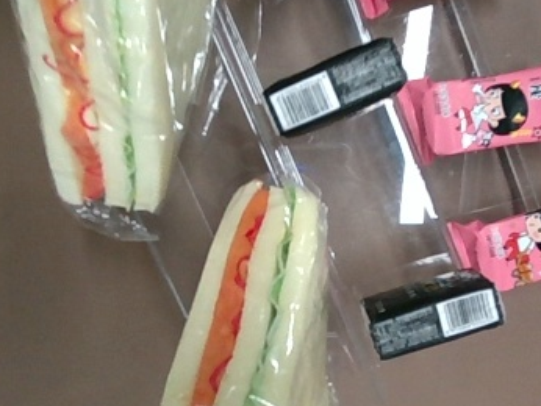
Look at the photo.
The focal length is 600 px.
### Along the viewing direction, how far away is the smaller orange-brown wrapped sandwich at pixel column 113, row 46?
I'd say 0.230 m.

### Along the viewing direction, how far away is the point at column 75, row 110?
I'd say 0.258 m.

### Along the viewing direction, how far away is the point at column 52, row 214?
I'd say 0.467 m.

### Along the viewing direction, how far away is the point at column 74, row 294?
I'd say 0.471 m.

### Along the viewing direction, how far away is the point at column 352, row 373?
I'd say 0.466 m.

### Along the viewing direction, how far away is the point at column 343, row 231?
I'd say 0.458 m.

